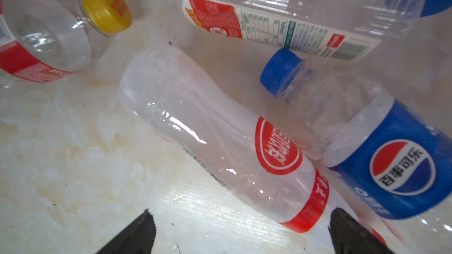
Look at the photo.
For someone standing opposite the camera and facing it, is the white red-labelled bottle at pixel (171, 93) to their right or left of the blue-capped Pepsi bottle at pixel (440, 203)?
right
If the camera image were flipped horizontally, on which side of the blue-capped Pepsi bottle at pixel (440, 203) would the white red-labelled bottle at pixel (171, 93) appear, right or left?
right
